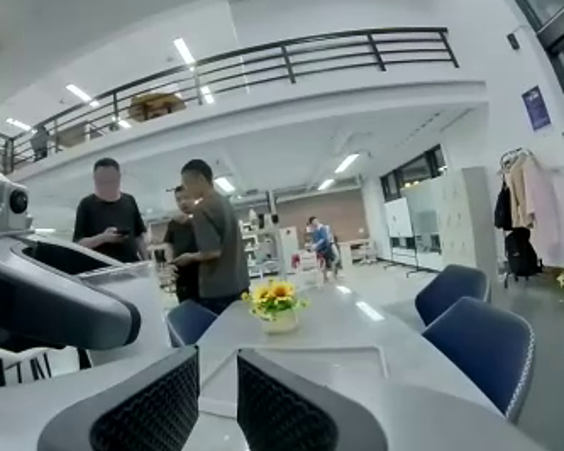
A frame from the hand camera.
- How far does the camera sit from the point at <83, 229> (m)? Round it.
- 1.3m
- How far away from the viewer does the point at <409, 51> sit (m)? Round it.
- 3.4m
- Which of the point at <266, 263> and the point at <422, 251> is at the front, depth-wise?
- The point at <266, 263>
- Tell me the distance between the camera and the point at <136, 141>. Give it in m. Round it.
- 2.9m
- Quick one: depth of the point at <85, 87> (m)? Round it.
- 3.5m
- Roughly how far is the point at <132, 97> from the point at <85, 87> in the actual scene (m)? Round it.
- 1.5m
